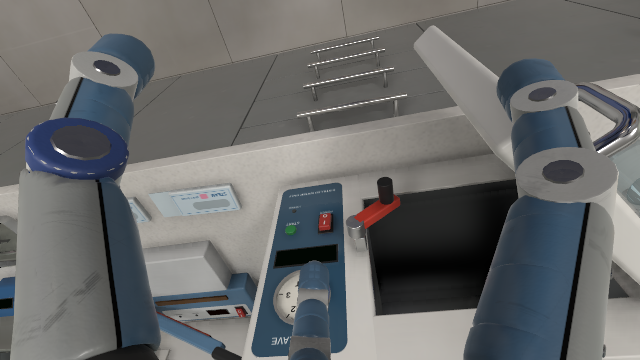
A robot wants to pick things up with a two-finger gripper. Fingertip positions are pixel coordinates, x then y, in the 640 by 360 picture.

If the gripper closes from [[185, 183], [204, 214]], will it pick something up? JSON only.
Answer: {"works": true}

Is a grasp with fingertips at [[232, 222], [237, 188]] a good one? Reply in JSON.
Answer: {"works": false, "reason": "slips"}

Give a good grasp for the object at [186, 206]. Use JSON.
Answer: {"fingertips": [[182, 182], [209, 215]]}

